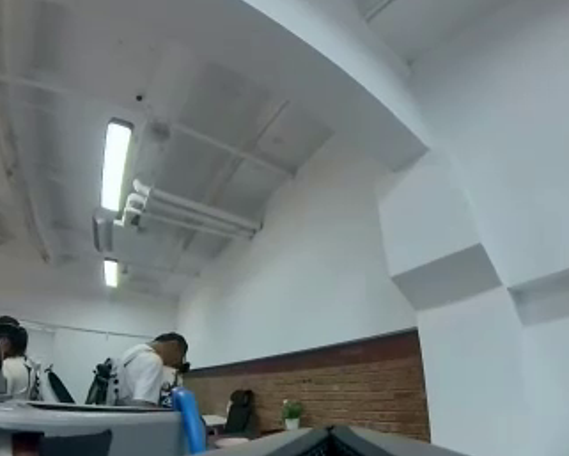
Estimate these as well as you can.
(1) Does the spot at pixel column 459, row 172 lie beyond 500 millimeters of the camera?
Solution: Yep
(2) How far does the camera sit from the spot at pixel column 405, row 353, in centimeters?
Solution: Approximately 118.9 centimeters.
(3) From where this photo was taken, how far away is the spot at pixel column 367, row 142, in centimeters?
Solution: Its depth is about 113.3 centimeters.
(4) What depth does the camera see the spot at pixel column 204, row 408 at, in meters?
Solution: Roughly 3.469 meters.
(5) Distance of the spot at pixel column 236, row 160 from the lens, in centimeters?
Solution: 266.3 centimeters, roughly.
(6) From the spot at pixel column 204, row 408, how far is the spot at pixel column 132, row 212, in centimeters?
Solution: That's roughly 300.3 centimeters.
